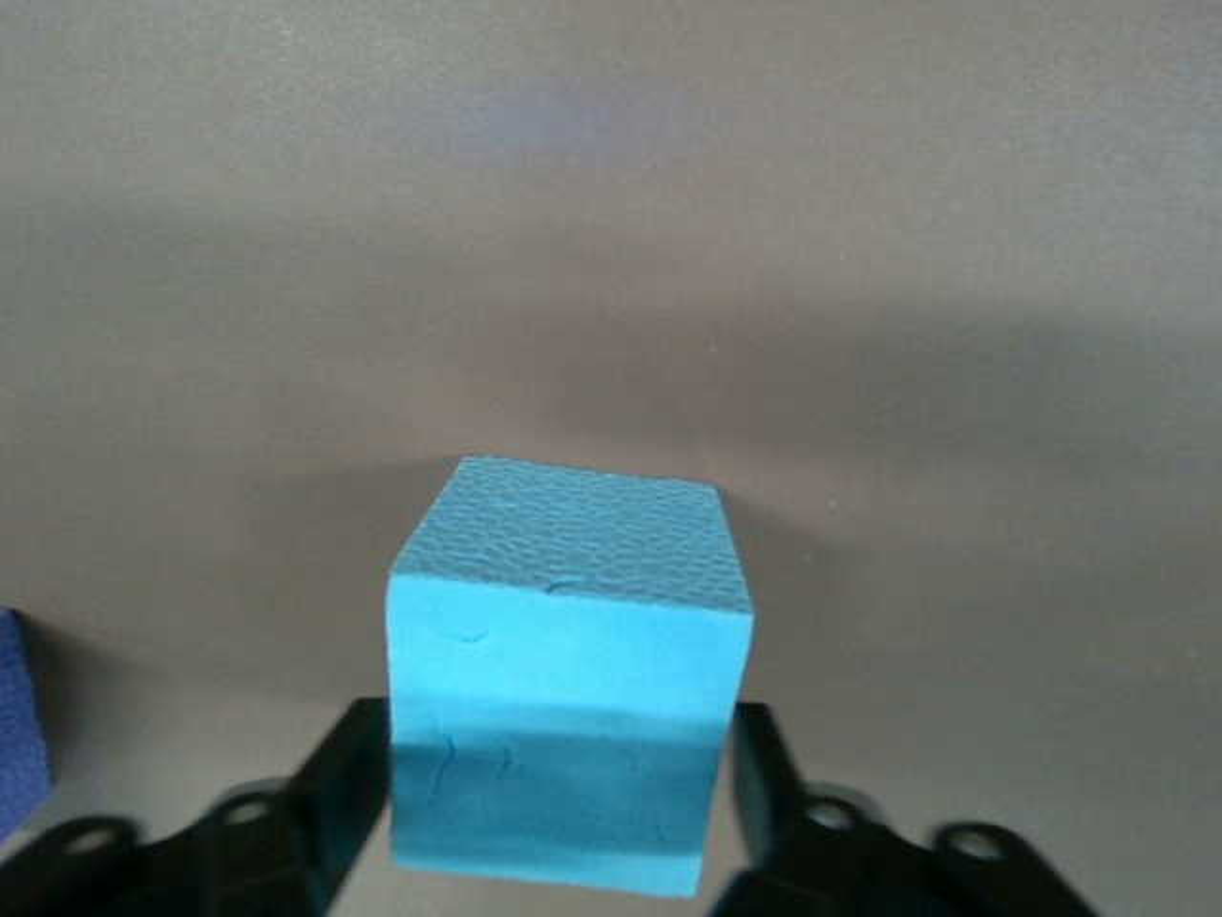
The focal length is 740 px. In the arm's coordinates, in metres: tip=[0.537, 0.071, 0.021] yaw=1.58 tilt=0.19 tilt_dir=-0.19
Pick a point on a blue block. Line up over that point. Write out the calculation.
Blue block: pixel (569, 606)
Going straight down, the gripper lands at: (567, 730)
Gap right in the image ≈ 0.004 m
Gap up in the image ≈ 0.048 m
Image right, in the arm's axes = (cos(yaw), sin(yaw)) = (cos(1.58), sin(1.58)) = (-0.009, 1.000)
Image up, in the arm's axes = (-sin(yaw), cos(yaw)) = (-1.000, -0.009)
Move = gap right × image right + gap up × image up = 0.004 × (-0.009, 1.000) + 0.048 × (-1.000, -0.009) = (-0.048, 0.004) m
Target = tip + move = (0.537, 0.071) + (-0.048, 0.004) = (0.489, 0.075) m
Length of the move = √((-0.048)² + 0.004²) = 0.048 m
Lined up before moving (within 0.02 m)? 0.048 ≥ 0.02, so no
